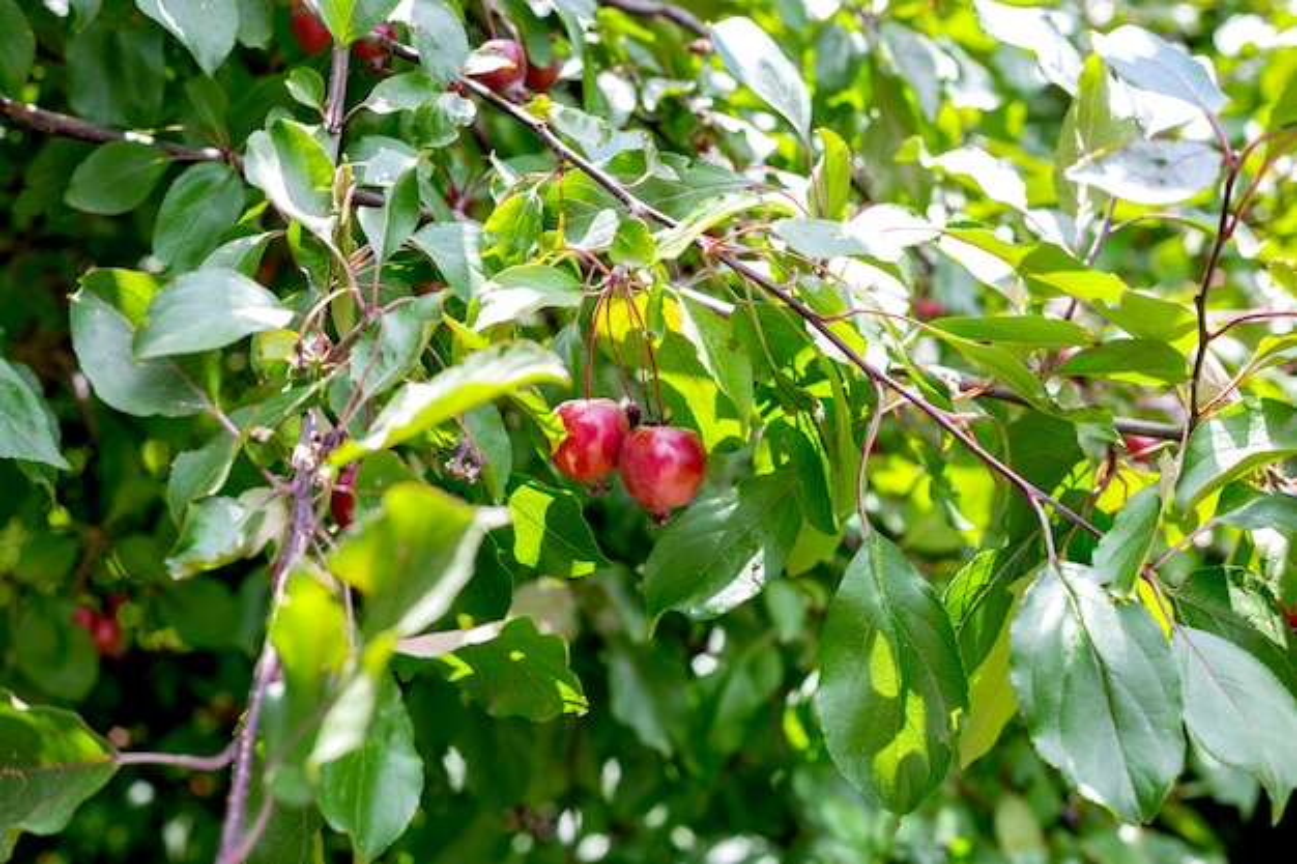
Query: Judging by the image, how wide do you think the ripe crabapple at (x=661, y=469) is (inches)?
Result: 0.9 in
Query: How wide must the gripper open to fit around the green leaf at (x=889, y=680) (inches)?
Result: 1.4 in
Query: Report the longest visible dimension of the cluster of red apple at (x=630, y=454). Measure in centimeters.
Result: 4.3 cm
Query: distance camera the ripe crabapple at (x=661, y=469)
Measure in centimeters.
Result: 54.9 cm
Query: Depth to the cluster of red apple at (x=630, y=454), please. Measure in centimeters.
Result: 55.0 cm
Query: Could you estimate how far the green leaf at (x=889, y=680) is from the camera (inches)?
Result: 20.3 in
